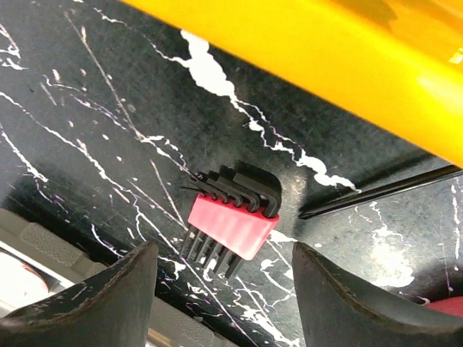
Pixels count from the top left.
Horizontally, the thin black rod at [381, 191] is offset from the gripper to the right.
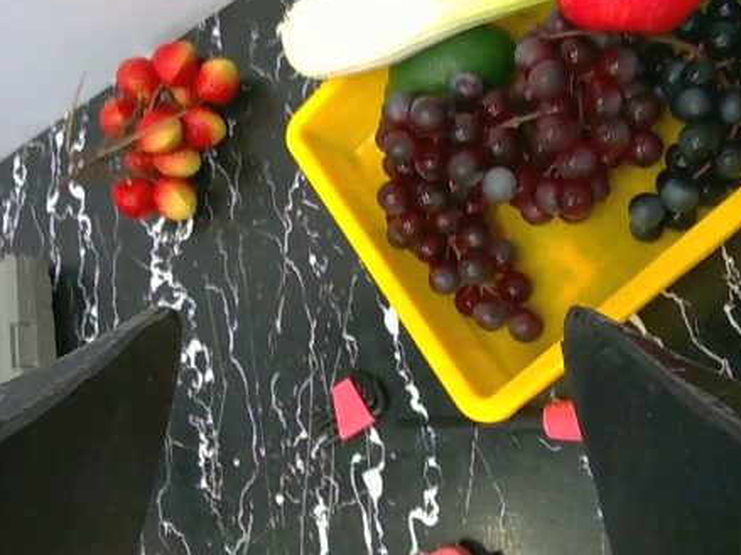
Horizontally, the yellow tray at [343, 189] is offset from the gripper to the left.
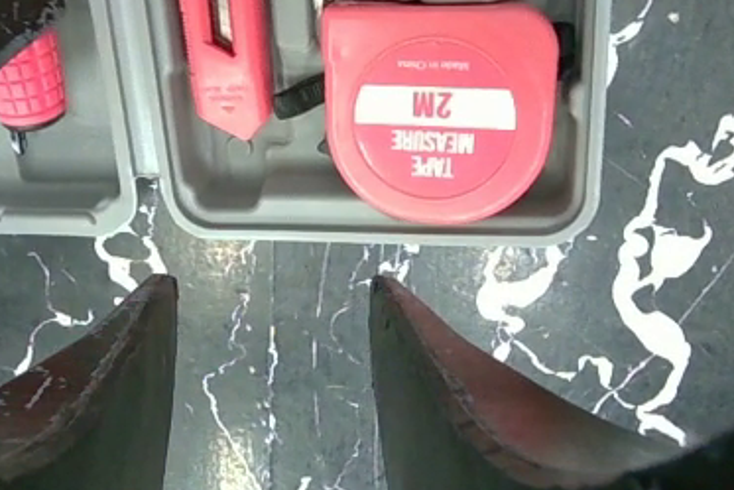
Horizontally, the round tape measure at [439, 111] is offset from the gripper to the right.
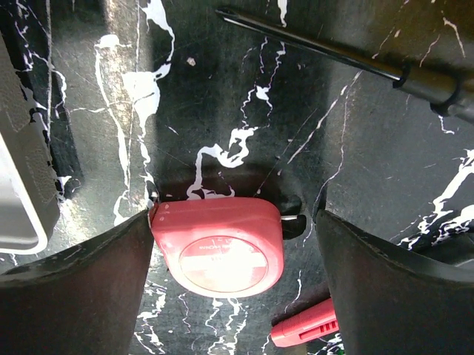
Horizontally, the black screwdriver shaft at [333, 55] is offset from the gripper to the right.
